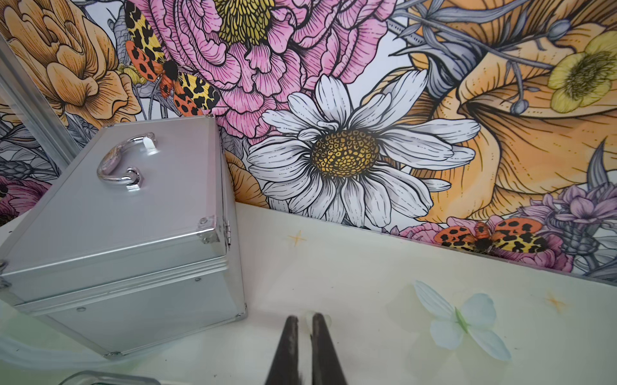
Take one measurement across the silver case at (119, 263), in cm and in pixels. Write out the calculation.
Real size ≈ 27.1 cm
Endpoints: (104, 128), (129, 354)
Size in the image = √((129 − 104)² + (354 − 128)²) = 227 px
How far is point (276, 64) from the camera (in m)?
0.282
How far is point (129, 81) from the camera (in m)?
0.359
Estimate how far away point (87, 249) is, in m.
0.161
